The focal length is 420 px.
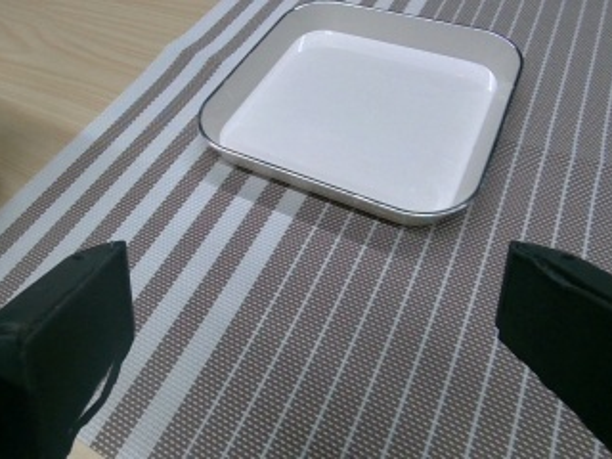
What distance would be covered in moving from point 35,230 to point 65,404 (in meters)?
0.181

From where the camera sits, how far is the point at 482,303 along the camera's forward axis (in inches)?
7.12

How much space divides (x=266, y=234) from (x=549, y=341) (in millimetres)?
141

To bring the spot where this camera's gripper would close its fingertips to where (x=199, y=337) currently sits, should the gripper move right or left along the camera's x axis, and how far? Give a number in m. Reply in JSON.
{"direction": "left", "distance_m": 0.047}

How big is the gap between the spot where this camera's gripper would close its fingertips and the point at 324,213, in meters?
0.098

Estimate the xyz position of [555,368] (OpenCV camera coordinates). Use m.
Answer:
(0.046, 0.025, 0.079)

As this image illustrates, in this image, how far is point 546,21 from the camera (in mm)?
293

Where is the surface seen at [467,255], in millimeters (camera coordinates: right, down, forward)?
(73, 12, 194)

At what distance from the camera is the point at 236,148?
234 millimetres

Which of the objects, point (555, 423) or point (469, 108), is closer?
point (555, 423)

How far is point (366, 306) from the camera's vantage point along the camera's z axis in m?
0.181

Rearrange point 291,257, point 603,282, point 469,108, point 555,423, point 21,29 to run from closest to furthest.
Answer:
1. point 603,282
2. point 555,423
3. point 291,257
4. point 469,108
5. point 21,29

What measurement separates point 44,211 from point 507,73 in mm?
274

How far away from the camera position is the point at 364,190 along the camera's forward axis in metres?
0.215

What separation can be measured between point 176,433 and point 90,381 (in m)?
0.099

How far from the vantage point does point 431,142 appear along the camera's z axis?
0.231m

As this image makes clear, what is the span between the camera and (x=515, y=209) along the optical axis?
0.681 feet

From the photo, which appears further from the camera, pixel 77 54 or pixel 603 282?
pixel 77 54

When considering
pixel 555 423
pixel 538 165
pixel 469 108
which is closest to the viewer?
pixel 555 423

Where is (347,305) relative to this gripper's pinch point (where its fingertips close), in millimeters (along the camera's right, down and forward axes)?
(16, 26, 69)

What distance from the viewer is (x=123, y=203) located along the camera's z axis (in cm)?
21.7

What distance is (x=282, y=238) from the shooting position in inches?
7.94

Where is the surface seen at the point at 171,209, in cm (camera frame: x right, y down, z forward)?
(-7.1, -1.1, 21.4)

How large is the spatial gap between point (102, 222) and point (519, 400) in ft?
0.669

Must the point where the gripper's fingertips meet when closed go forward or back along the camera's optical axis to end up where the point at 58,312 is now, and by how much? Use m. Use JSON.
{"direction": "back", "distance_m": 0.051}

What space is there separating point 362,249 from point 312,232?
0.99 inches

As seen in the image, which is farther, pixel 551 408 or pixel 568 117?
pixel 568 117
